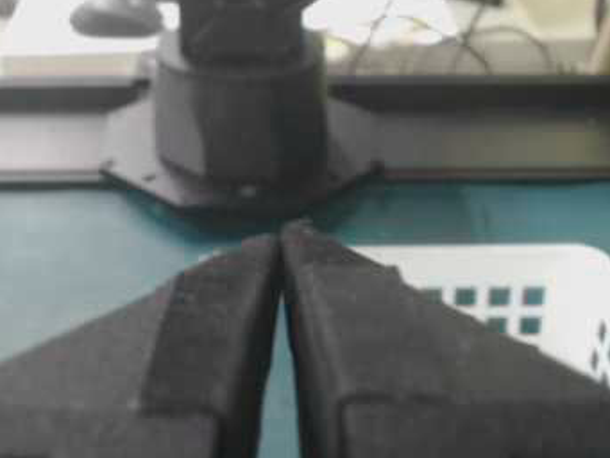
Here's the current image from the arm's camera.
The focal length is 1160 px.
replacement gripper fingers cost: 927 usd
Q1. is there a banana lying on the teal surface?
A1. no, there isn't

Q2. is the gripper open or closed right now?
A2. closed, or very nearly

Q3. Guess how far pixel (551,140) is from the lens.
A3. Roughly 0.872 metres from the viewpoint.

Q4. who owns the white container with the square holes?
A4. i can't tell who owns it from a photo.

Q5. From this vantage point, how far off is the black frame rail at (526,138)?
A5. I'd say 0.873 metres.

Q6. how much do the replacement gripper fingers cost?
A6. they cost 927 usd.

